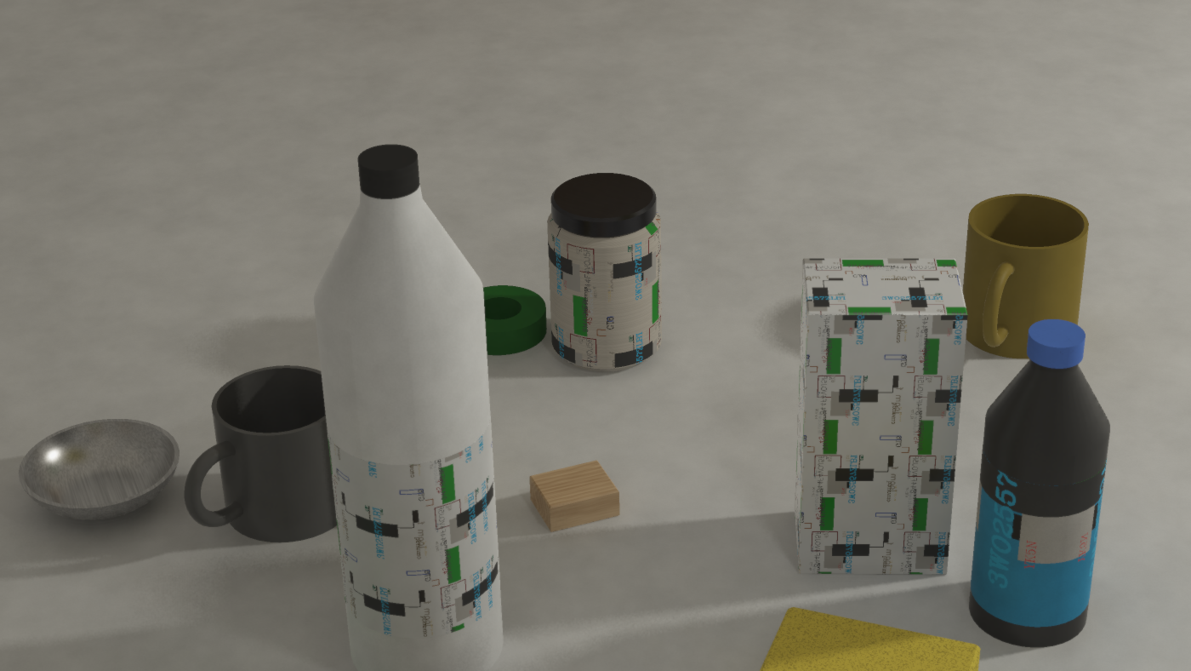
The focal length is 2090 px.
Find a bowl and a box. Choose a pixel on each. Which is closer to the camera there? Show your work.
Bowl: at (99, 468), depth ≈ 136.2 cm
Box: at (878, 414), depth ≈ 119.5 cm
Comparison: 119.5 < 136.2
Answer: box
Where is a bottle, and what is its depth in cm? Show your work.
Pixel: (409, 432)
Opposite edges: (326, 413), (489, 404)
Apparent size = √((489 - 326)² + (413 - 404)²) = 163 px
Physical size ≈ 8.6 cm
Distance from the camera = focal length · physical size / apparent size = 2090 · 8.6 / 163 = 110.3 cm
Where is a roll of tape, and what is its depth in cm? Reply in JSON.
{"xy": [513, 319], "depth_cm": 148.4}
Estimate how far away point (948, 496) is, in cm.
122.3
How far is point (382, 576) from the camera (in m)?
1.132
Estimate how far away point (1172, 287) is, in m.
1.541
